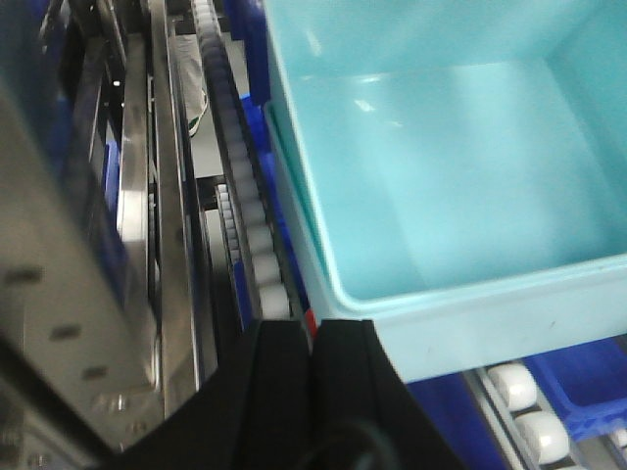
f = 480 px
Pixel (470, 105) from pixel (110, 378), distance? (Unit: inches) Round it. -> Roughly 14in in a straight line.
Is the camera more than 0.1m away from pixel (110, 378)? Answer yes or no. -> yes
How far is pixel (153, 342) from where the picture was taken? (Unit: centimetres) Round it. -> It's about 33cm away.
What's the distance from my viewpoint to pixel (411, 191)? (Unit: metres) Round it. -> That's 0.39m.
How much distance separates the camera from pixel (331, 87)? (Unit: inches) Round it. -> About 17in.
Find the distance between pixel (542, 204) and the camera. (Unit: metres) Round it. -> Close to 0.40m.
